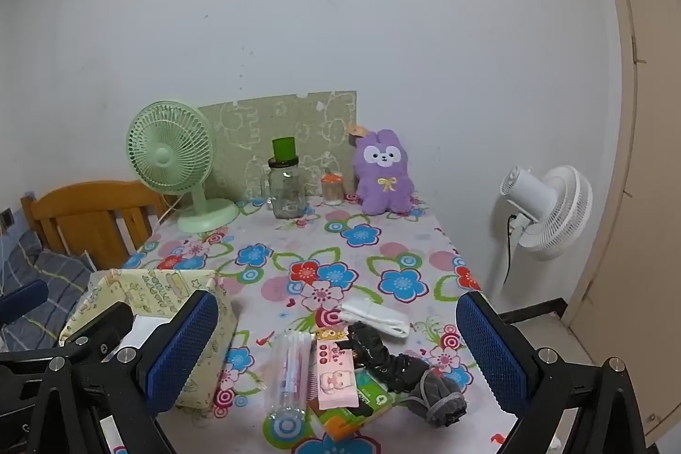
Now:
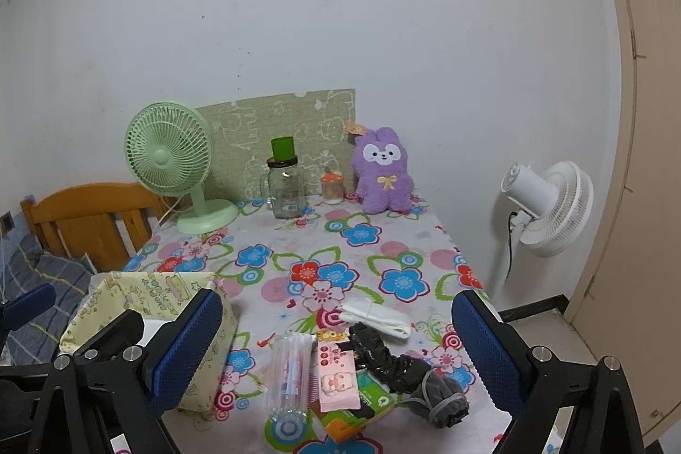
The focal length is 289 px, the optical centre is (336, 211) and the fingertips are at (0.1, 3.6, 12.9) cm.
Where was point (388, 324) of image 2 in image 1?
[387, 323]
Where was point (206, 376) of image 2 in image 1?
[205, 373]
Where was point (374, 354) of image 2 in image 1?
[373, 353]
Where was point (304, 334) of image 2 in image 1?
[303, 333]
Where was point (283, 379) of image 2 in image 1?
[282, 376]
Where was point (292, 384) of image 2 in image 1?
[291, 382]
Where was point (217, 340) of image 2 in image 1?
[216, 338]
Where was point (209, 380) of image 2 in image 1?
[208, 377]
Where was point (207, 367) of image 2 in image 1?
[206, 364]
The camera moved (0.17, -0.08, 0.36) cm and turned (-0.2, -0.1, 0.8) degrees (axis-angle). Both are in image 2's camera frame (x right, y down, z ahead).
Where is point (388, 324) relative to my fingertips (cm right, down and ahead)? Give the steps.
Same point in image 1: (387, 323)
Lens distortion: small
With the camera's turn undone = (387, 323) rotated by (0.2, 0.1, -0.8) degrees = (389, 321)
Parallax in y = 321 − 324 = -3 px, too small to triangulate
Estimated depth ≈ 30.8 cm
Right of the camera ≈ 5.9 cm
Down from the camera ≈ 12.9 cm
From the fingertips = (right, down, depth) − fingertips = (5.9, 12.9, 30.8) − (0.1, 3.6, 12.9) = (5.8, 9.3, 17.9) cm
Between the fingers? no
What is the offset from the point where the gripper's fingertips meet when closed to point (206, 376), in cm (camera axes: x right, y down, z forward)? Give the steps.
Same point in image 1: (205, 373)
Lens distortion: too large to triangulate
Estimated depth ≈ 25.0 cm
Right of the camera ≈ -13.9 cm
Down from the camera ≈ 17.7 cm
From the fingertips = (right, down, depth) − fingertips = (-13.9, 17.7, 25.0) − (0.1, 3.6, 12.9) = (-14.0, 14.1, 12.1) cm
Between the fingers? no
